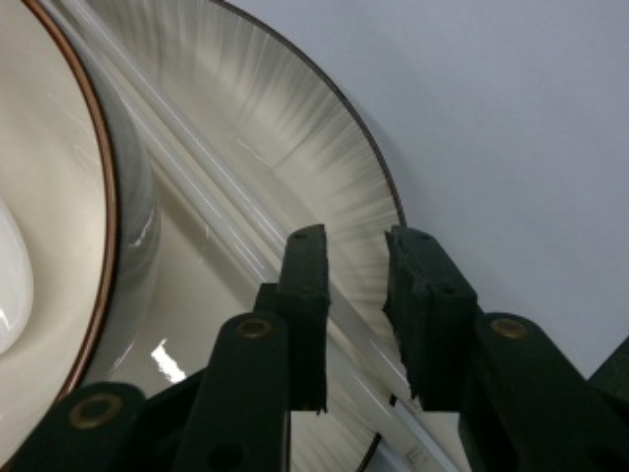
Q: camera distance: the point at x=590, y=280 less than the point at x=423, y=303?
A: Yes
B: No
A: B
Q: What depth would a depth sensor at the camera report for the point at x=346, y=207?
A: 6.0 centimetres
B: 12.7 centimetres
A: B
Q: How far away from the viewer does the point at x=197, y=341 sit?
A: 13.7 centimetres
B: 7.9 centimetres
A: A
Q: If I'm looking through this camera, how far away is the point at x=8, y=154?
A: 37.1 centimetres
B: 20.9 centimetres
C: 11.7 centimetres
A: C
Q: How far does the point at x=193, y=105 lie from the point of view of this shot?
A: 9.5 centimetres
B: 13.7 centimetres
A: B
